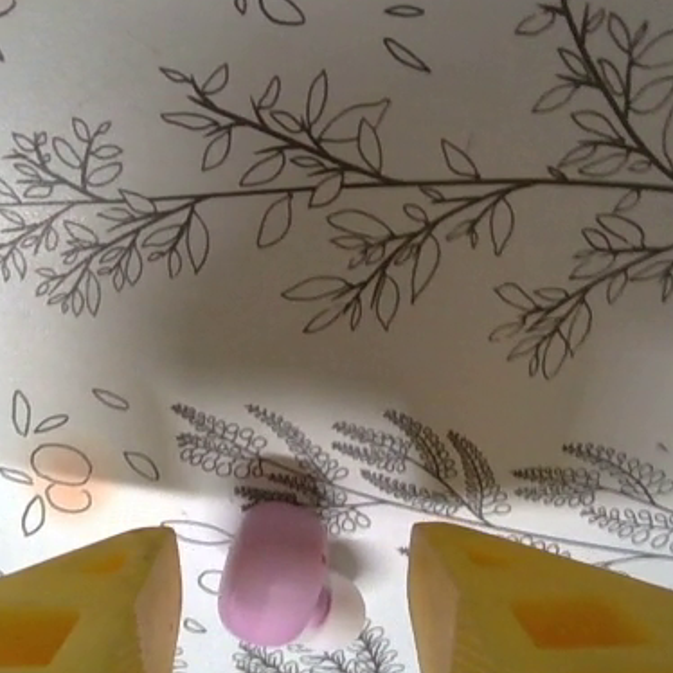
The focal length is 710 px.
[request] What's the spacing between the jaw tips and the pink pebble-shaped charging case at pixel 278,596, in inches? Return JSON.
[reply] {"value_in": 0.3}
